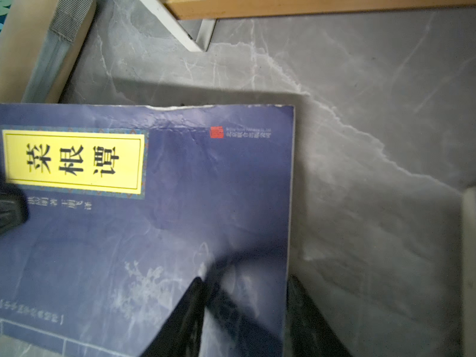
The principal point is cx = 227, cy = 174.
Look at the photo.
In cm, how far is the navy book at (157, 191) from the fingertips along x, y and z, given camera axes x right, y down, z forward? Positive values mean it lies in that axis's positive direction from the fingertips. -4.5, -4.1, 1.3
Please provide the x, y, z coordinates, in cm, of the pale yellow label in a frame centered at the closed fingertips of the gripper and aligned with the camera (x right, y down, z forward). -8.5, -5.6, 2.1
